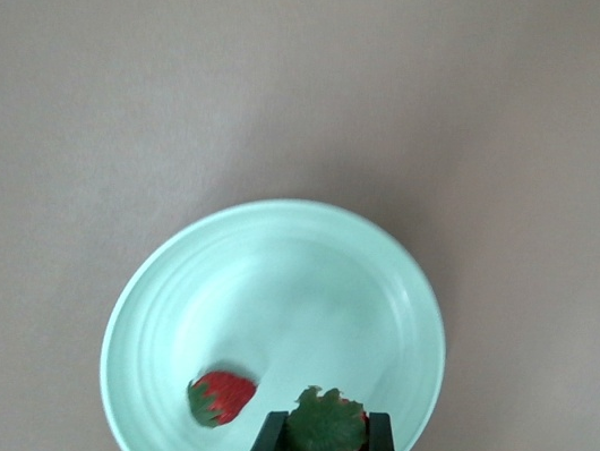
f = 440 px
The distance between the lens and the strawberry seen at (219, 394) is 24 cm.
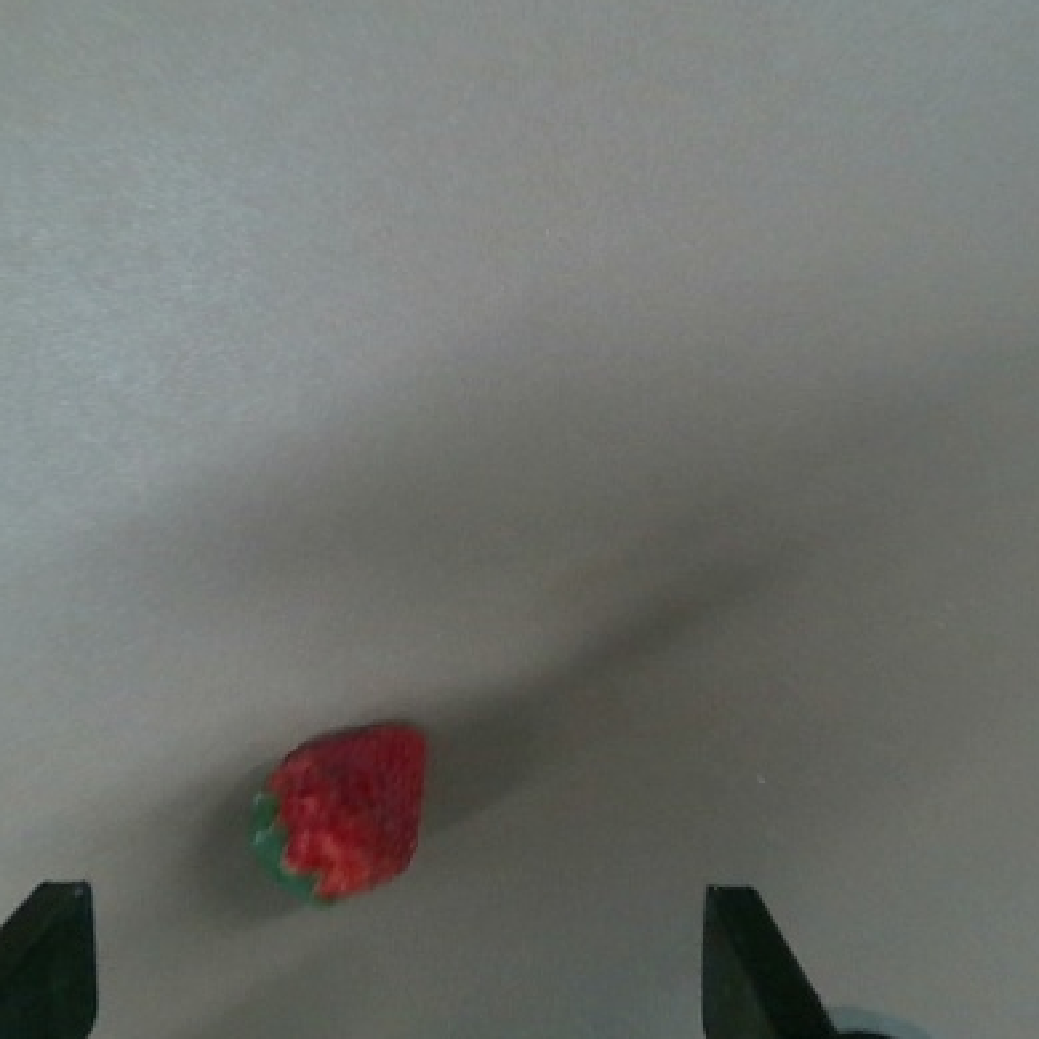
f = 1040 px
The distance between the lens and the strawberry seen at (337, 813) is 19 cm.
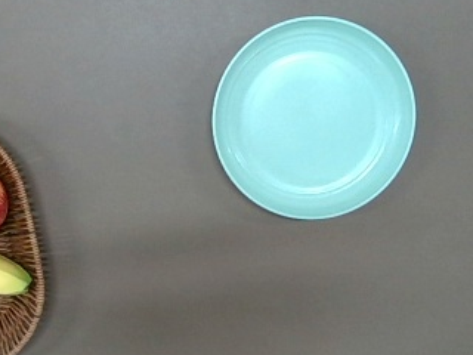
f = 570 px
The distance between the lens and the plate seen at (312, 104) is 57 cm.
